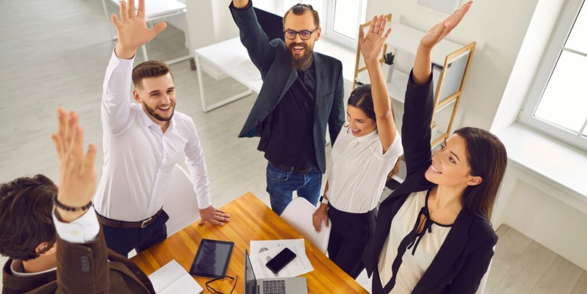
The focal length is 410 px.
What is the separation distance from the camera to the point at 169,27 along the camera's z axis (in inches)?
249

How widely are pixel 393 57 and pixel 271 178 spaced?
1.43 m

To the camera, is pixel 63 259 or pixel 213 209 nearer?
pixel 63 259

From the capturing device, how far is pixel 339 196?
2092 mm

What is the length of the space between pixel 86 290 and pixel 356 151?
129 cm

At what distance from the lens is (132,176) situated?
1.89 metres

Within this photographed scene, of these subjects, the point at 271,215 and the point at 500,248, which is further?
the point at 500,248

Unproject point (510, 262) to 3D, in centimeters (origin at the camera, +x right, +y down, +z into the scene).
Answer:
(158, 84, 300)

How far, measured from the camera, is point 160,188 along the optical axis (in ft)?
6.68

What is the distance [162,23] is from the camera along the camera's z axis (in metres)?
1.61

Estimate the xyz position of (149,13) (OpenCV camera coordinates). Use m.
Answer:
(-1.63, -1.51, 4.68)

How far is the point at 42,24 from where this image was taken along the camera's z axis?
631cm

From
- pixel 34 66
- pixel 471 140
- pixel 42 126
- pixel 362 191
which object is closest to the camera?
pixel 471 140

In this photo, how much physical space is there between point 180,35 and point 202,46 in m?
1.25

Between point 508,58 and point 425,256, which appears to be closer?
point 425,256

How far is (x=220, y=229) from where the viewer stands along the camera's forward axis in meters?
2.17

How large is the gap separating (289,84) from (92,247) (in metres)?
1.39

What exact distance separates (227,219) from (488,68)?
1.97 m

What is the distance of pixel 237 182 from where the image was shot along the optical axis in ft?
12.0

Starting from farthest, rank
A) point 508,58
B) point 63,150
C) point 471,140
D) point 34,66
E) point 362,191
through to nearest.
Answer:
point 34,66 → point 508,58 → point 362,191 → point 471,140 → point 63,150

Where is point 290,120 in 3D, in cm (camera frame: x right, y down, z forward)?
(-1, -15, 230)

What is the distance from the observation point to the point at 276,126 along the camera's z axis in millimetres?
2344

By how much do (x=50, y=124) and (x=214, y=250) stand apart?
3.15 meters
